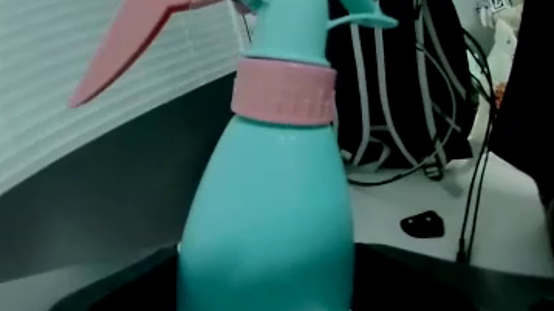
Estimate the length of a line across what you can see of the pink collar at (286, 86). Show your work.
Physical size ≈ 1.6 cm
Opposite edges: (281, 124), (290, 62)
Size in the image = √((290 − 281)² + (124 − 62)²) = 63 px
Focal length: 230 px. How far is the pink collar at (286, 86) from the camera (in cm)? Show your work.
Distance from the camera = focal length × physical size / size in the image = 230 × 1.6 / 63 = 5.8 cm
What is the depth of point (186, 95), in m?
0.405
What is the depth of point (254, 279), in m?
0.059
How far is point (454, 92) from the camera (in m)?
0.318
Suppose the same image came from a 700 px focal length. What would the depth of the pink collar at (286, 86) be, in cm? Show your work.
Distance from the camera = focal length × physical size / size in the image = 700 × 1.6 / 63 = 17.8 cm
